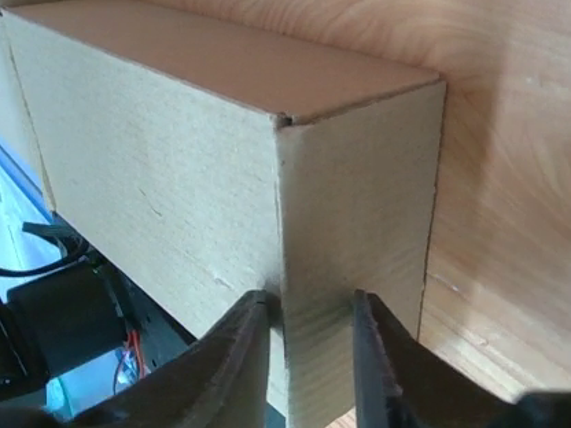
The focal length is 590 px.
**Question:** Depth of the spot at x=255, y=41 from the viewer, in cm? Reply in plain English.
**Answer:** The range from the camera to the spot at x=255, y=41 is 17.7 cm.

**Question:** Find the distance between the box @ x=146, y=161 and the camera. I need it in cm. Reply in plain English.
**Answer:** The distance from the camera to the box @ x=146, y=161 is 17.5 cm.

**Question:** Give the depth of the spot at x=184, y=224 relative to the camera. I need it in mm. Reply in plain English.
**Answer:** The z-distance from the camera to the spot at x=184, y=224 is 168 mm.

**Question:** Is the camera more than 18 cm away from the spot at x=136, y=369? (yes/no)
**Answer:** yes

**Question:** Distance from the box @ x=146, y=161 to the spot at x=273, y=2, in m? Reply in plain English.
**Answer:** The Euclidean distance from the spot at x=273, y=2 to the box @ x=146, y=161 measures 0.063 m.

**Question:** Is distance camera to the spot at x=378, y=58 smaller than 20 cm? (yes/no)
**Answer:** yes

